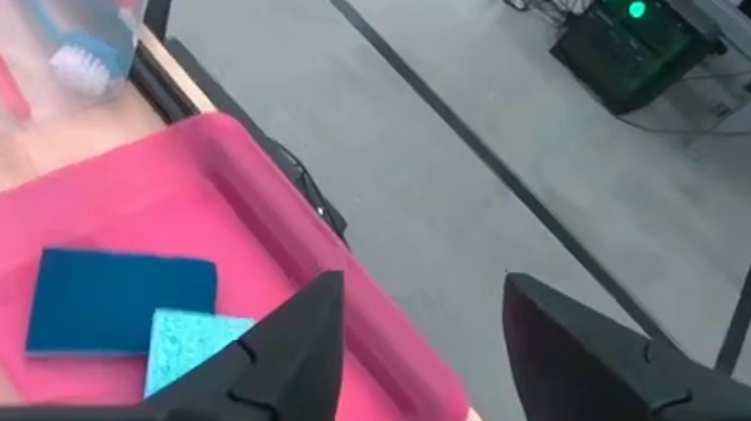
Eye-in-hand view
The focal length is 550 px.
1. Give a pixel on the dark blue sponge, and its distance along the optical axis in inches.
[120, 300], 13in
